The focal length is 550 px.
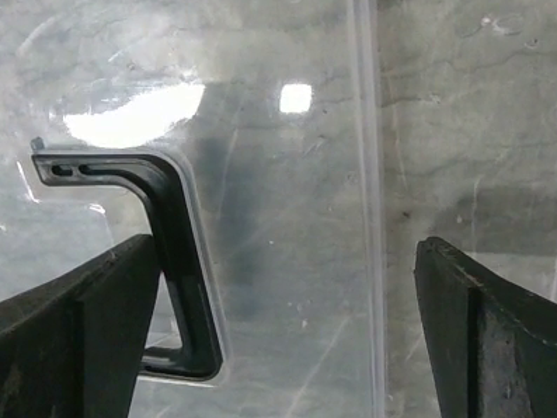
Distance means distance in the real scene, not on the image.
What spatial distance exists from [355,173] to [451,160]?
0.025 meters

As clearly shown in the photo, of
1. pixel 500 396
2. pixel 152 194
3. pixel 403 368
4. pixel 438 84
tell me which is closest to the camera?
pixel 500 396

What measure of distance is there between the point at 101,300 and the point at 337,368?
0.331 feet

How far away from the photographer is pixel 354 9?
12.4cm

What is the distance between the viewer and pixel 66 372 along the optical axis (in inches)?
3.90

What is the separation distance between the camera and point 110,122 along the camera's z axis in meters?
0.156

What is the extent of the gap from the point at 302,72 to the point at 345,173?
30mm

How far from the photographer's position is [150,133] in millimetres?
155

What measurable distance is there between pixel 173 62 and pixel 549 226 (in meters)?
0.107

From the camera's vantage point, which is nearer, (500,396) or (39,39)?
(500,396)

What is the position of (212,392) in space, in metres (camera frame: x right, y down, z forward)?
(-0.025, 0.069, 0.213)

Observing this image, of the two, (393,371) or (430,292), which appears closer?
(430,292)

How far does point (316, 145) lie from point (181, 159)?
0.039 metres

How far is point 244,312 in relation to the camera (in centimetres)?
18.5

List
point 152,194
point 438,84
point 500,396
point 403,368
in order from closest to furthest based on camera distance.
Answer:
point 500,396 → point 438,84 → point 152,194 → point 403,368

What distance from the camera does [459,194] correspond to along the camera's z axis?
0.143 meters

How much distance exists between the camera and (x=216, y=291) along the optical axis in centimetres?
18.3

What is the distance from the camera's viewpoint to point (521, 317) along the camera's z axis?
85 millimetres

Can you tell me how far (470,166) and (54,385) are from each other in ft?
0.343

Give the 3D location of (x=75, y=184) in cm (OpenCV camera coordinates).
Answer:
(-6.2, -0.8, 17.1)

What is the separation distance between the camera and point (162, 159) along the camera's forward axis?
0.159 m

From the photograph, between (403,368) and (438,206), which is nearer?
(438,206)

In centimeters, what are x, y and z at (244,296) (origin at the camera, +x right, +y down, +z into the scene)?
(-1.1, 2.8, 18.2)
